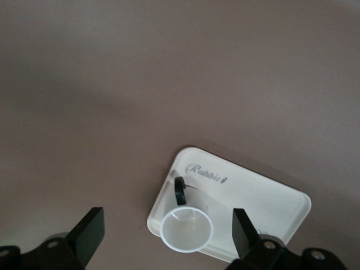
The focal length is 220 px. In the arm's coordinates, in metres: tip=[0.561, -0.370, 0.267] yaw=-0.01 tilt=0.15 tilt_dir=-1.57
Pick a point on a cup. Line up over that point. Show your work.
Cup: at (186, 227)
Spot straight below the gripper: (176, 135)
Error right in the picture ≈ 0.019 m
Error up in the picture ≈ -0.202 m
Picture right, in the arm's axes = (cos(yaw), sin(yaw)) = (cos(-0.01), sin(-0.01)) = (1.000, -0.010)
Picture up, in the arm's axes = (-sin(yaw), cos(yaw)) = (0.010, 1.000)
Move = error right × picture right + error up × picture up = 0.019 × (1.000, -0.010) + (-0.202) × (0.010, 1.000) = (0.017, -0.202) m
New position = tip + move = (0.561, -0.370) + (0.017, -0.202) = (0.578, -0.572) m
Distance to move = √(0.017² + (-0.202)²) = 0.203 m
Already lined up (within 0.02 m)? 0.203 ≥ 0.02, so no
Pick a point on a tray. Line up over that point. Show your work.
Tray: at (265, 197)
Spot straight below the gripper: (176, 135)
Error right in the picture ≈ 0.186 m
Error up in the picture ≈ -0.136 m
Picture right, in the arm's axes = (cos(yaw), sin(yaw)) = (cos(-0.01), sin(-0.01)) = (1.000, -0.010)
Picture up, in the arm's axes = (-sin(yaw), cos(yaw)) = (0.010, 1.000)
Move = error right × picture right + error up × picture up = 0.186 × (1.000, -0.010) + (-0.136) × (0.010, 1.000) = (0.185, -0.138) m
New position = tip + move = (0.561, -0.370) + (0.185, -0.138) = (0.746, -0.508) m
Distance to move = √(0.185² + (-0.138)²) = 0.231 m
Already lined up (within 0.02 m)? 0.231 ≥ 0.02, so no
